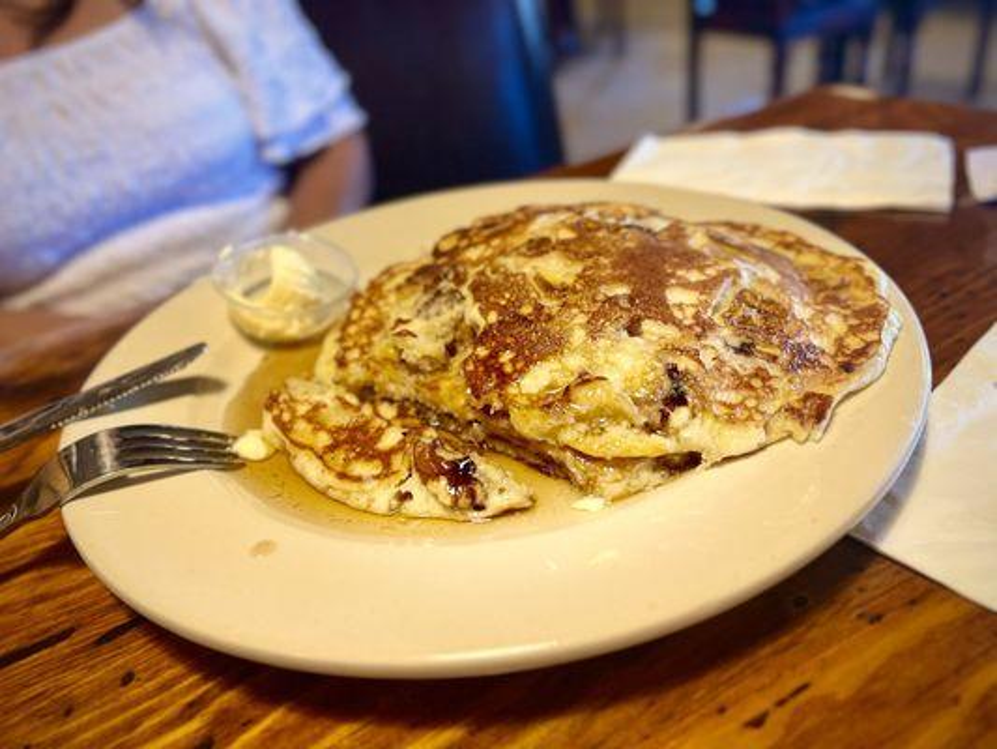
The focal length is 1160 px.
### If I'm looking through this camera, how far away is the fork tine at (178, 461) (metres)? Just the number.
0.415

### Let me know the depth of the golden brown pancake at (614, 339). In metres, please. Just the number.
0.413

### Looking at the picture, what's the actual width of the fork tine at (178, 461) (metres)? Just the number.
0.004

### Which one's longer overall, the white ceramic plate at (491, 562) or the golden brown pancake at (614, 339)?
white ceramic plate

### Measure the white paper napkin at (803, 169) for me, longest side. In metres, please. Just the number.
0.175

